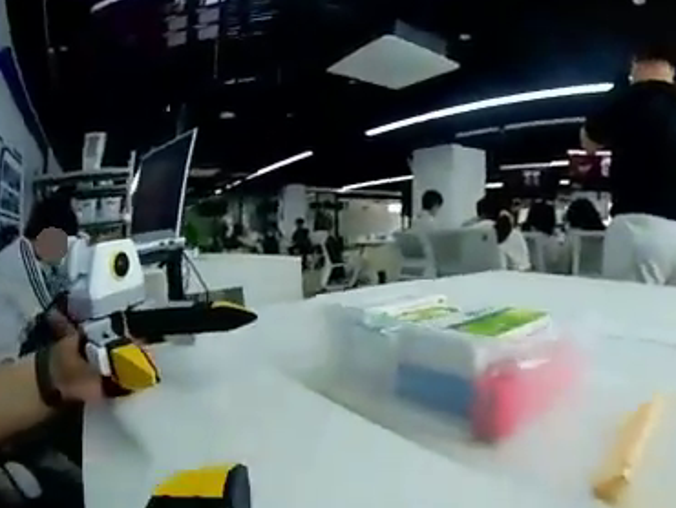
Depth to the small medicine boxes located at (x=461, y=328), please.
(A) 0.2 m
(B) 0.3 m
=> (B)
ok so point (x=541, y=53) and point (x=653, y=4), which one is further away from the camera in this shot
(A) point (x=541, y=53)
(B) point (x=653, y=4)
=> (A)
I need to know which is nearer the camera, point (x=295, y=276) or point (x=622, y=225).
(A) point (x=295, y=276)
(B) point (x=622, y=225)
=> (B)
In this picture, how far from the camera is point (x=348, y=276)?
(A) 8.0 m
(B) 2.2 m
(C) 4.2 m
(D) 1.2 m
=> (C)
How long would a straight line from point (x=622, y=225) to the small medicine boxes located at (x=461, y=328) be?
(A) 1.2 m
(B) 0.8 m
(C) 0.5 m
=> (A)
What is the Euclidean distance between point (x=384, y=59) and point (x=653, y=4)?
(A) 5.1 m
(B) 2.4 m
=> (B)
